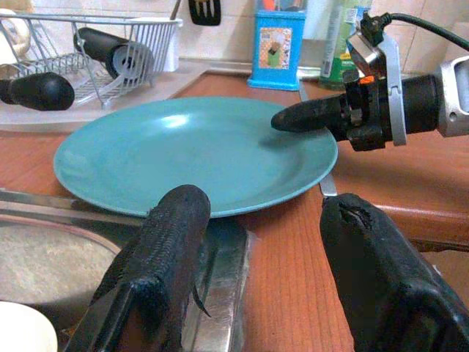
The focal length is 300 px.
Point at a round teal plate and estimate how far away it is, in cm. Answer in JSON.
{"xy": [217, 144], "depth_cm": 31.3}
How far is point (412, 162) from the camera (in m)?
0.324
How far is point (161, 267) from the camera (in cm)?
6.1
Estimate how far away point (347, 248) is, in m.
0.079
